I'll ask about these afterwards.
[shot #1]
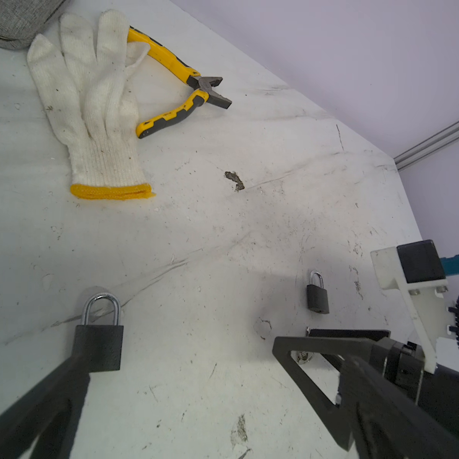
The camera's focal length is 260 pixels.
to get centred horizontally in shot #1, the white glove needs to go right.
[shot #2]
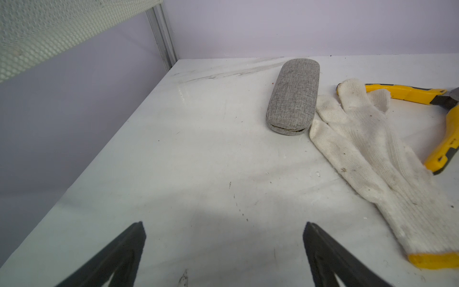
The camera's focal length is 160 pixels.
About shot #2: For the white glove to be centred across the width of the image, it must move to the left.
